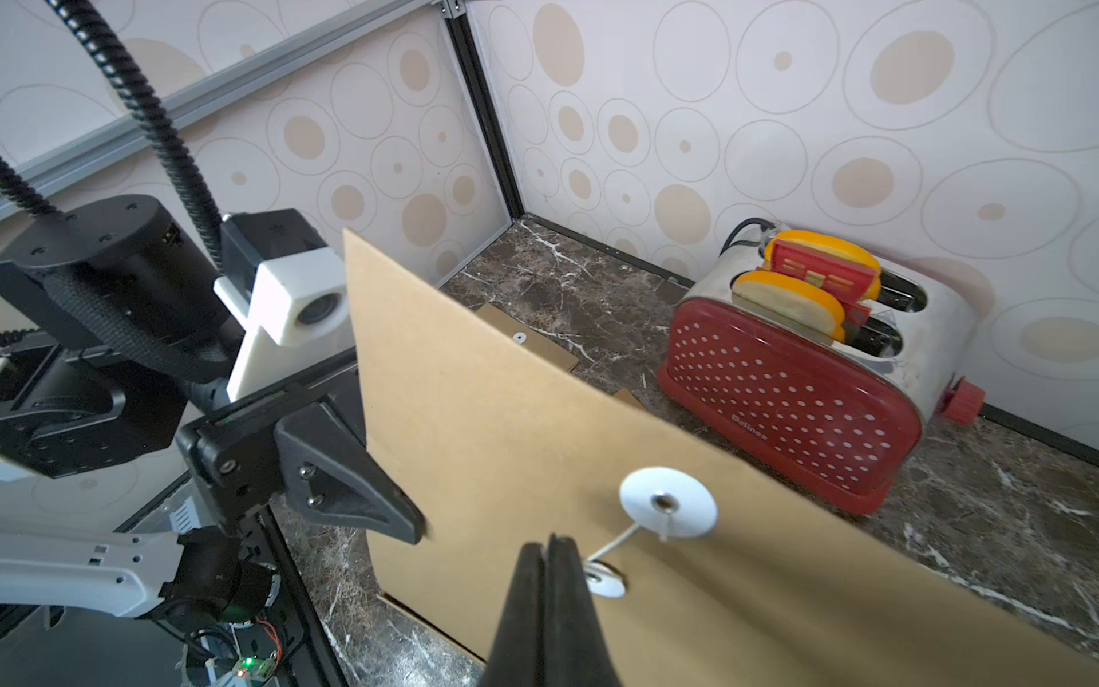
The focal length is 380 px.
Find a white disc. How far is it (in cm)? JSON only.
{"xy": [669, 504], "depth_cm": 9.8}
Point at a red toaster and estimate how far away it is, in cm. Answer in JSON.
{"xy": [826, 406], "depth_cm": 36.1}
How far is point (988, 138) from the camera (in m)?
0.352
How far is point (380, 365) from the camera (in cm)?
13.7
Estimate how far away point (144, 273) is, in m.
0.185
